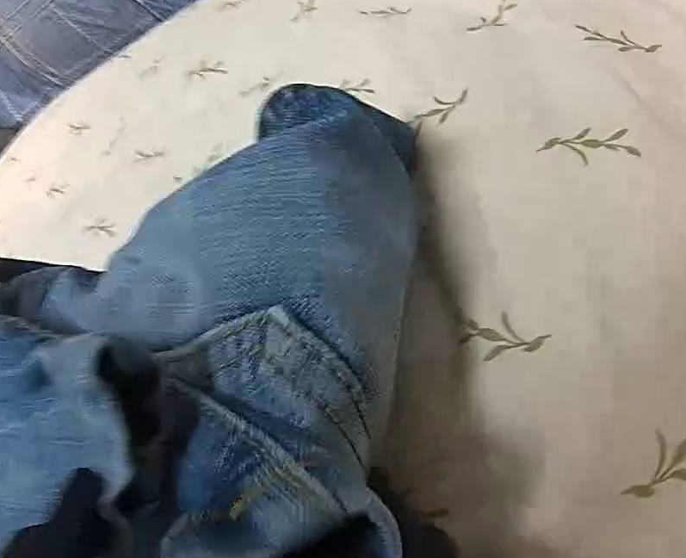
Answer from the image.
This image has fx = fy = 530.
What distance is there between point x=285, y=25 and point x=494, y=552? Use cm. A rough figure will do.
24cm.
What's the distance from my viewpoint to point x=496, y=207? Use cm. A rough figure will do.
14cm.
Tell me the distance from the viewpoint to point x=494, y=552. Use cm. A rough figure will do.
10cm.
